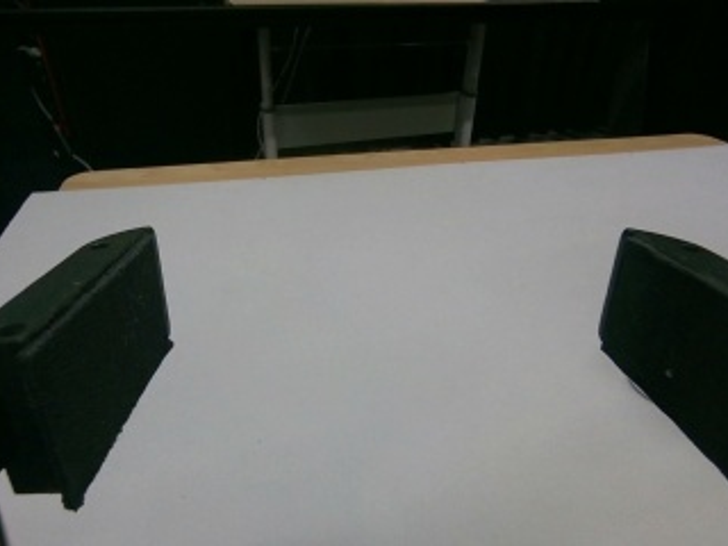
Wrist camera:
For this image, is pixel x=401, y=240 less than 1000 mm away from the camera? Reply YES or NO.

YES

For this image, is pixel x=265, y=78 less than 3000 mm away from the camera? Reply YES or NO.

YES

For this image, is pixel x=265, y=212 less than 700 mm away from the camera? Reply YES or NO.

YES

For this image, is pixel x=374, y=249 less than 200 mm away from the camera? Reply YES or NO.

NO

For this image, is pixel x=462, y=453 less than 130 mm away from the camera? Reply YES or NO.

NO

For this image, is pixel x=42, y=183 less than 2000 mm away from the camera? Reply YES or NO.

YES

